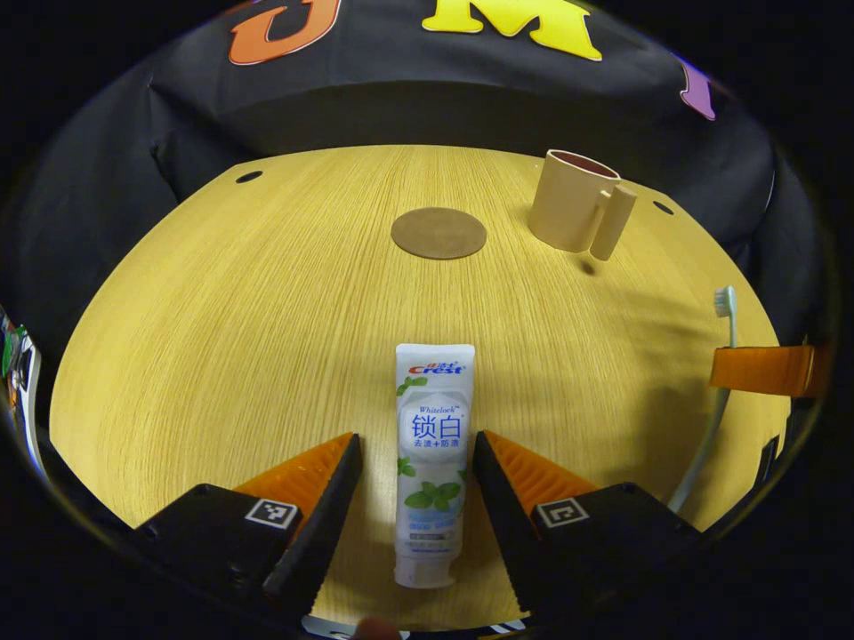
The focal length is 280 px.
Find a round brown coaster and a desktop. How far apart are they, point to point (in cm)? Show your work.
Round brown coaster: at (439, 233), depth ≈ 24.5 cm
Desktop: at (254, 310), depth ≈ 18.3 cm
Gap across the image ≈ 16.2 cm
Depth gap = 24.5 - 18.3 = 6.2 cm
Distance = sqrt(gap across the image^2 + depth gap^2) = sqrt(16.2^2 + 6.2^2) = 17.3 cm
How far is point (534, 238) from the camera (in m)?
0.252
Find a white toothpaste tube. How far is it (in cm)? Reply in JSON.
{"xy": [429, 454], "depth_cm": 11.3}
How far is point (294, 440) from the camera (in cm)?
13.0
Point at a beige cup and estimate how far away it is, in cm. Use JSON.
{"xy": [577, 212], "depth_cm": 20.4}
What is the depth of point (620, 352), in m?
0.171
